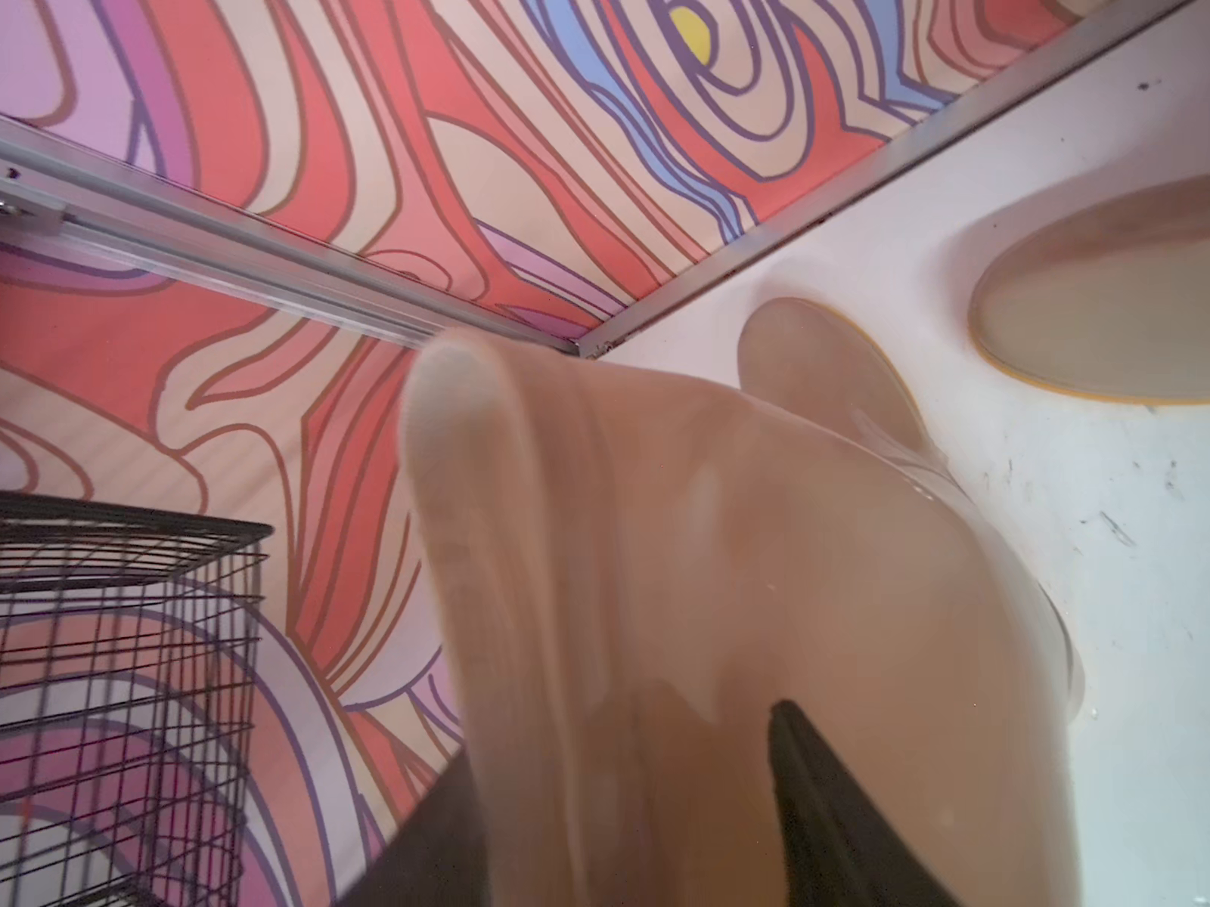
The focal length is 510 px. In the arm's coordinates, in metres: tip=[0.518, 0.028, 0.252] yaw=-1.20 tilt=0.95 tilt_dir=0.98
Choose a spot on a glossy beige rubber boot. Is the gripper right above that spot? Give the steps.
Glossy beige rubber boot: pixel (1191, 294)
Where the gripper would land: (916, 637)
Error right in the image ≈ 0.119 m
Error up in the image ≈ 0.120 m
Image right, in the arm's axes = (cos(yaw), sin(yaw)) = (cos(-1.20), sin(-1.20)) = (0.362, -0.932)
Image up, in the arm's axes = (-sin(yaw), cos(yaw)) = (0.932, 0.362)
Move = error right × image right + error up × image up = 0.119 × (0.362, -0.932) + 0.120 × (0.932, 0.362) = (0.155, -0.067) m
Goal = tip + move = (0.518, 0.028) + (0.155, -0.067) = (0.673, -0.039) m
Distance to move = √(0.155² + (-0.067)²) = 0.169 m
Lined up (within 0.02 m)? 0.169 ≥ 0.02, so no
